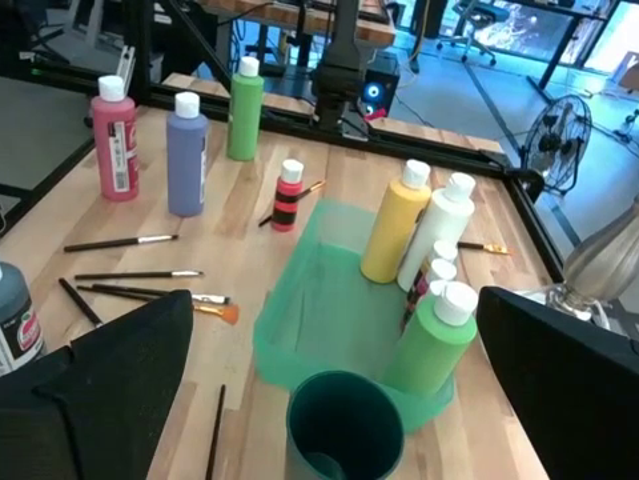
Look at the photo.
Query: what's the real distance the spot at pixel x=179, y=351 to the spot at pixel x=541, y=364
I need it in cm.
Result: 7.5
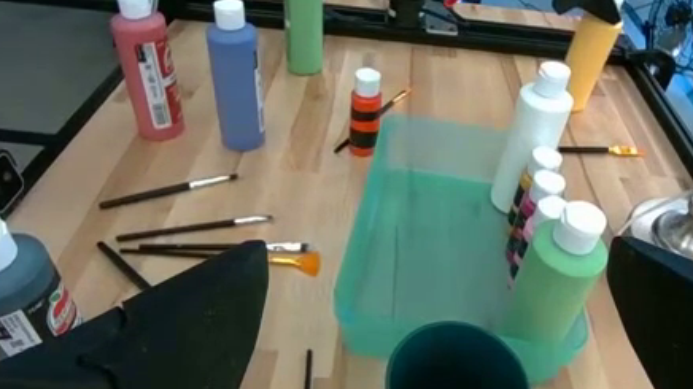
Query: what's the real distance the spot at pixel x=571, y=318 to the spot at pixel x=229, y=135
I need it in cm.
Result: 40.2
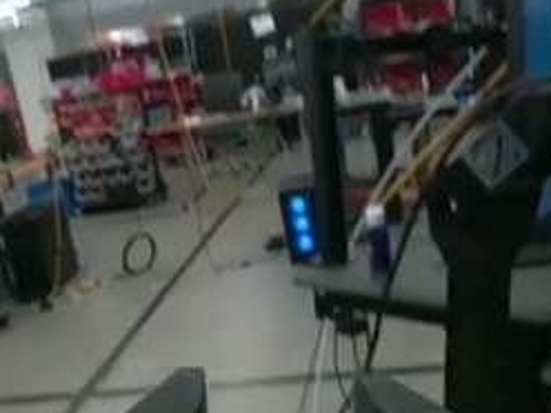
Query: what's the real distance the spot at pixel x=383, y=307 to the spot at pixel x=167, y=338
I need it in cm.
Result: 267.4
